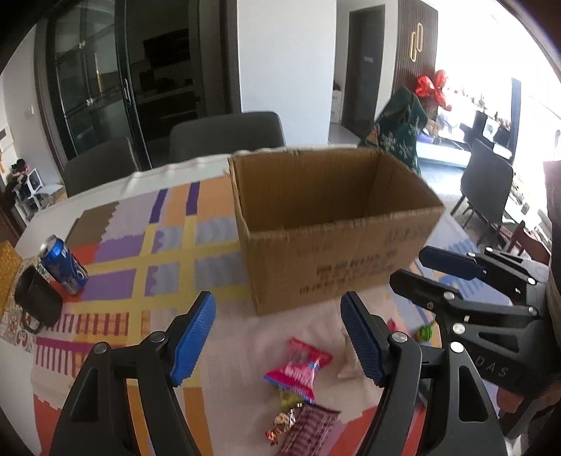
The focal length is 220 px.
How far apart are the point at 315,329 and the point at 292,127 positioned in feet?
4.42

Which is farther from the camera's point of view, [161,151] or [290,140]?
[161,151]

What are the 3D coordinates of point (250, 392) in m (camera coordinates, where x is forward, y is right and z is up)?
(0.196, -0.031, -0.172)

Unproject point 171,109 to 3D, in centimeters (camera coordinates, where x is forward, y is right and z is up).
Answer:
(245.6, -155.8, 187.5)

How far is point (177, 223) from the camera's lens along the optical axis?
38.9 centimetres

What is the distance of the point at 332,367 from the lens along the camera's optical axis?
0.21 m

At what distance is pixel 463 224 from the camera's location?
4.673 feet

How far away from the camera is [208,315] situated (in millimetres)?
102

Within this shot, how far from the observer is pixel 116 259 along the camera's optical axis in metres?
0.32

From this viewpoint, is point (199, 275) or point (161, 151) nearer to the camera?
point (199, 275)

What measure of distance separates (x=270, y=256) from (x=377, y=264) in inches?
5.36

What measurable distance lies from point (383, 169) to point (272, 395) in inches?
13.47

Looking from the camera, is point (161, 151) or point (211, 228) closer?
point (211, 228)

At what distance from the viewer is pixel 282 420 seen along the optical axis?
16.3 cm

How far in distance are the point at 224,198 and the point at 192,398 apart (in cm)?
37.3

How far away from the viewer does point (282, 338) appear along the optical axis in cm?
24.4

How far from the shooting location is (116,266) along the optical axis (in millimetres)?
312

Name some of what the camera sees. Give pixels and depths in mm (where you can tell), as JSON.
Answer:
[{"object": "open cardboard box", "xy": [337, 260], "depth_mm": 202}, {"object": "small foil sweet", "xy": [281, 426]}, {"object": "black mug", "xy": [39, 302]}, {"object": "red snack packet", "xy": [298, 372], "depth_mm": 185}, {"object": "dark striped packet", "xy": [309, 435]}, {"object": "blue soda can", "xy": [65, 265]}]
